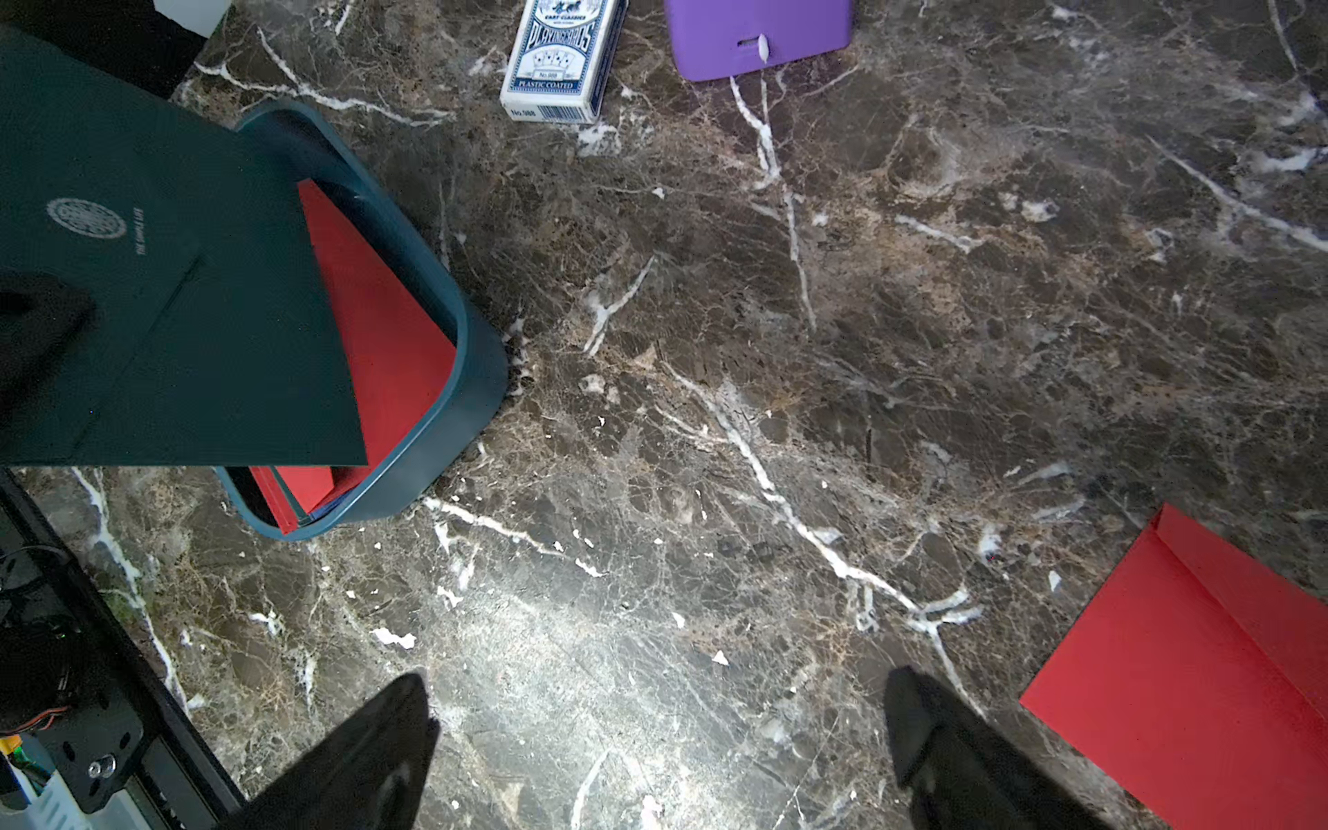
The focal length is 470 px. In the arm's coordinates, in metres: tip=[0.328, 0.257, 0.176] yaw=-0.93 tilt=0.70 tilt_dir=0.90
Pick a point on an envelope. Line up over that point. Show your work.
Envelope: at (1183, 681)
Spot straight below the gripper: (724, 592)
Error right in the image ≈ 0.201 m
Error up in the image ≈ -0.029 m
Image right, in the arm's axes = (cos(yaw), sin(yaw)) = (cos(-0.93), sin(-0.93)) = (0.598, -0.802)
Image up, in the arm's axes = (-sin(yaw), cos(yaw)) = (0.802, 0.598)
Move = error right × image right + error up × image up = 0.201 × (0.598, -0.802) + (-0.029) × (0.802, 0.598) = (0.097, -0.179) m
Goal = tip + move = (0.328, 0.257) + (0.097, -0.179) = (0.425, 0.078) m
Distance to move = √(0.097² + (-0.179)²) = 0.204 m
Already lined up (within 0.02 m)? 0.204 ≥ 0.02, so no
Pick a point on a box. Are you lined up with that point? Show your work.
Box: at (564, 47)
Spot straight below the gripper: (724, 592)
Error right in the image ≈ -0.095 m
Error up in the image ≈ 0.321 m
Image right, in the arm's axes = (cos(yaw), sin(yaw)) = (cos(-0.93), sin(-0.93)) = (0.598, -0.802)
Image up, in the arm's axes = (-sin(yaw), cos(yaw)) = (0.802, 0.598)
Move = error right × image right + error up × image up = -0.095 × (0.598, -0.802) + 0.321 × (0.802, 0.598) = (0.201, 0.268) m
Goal = tip + move = (0.328, 0.257) + (0.201, 0.268) = (0.529, 0.525) m
Distance to move = √(0.201² + 0.268²) = 0.335 m
Lined up (within 0.02 m)? 0.335 ≥ 0.02, so no
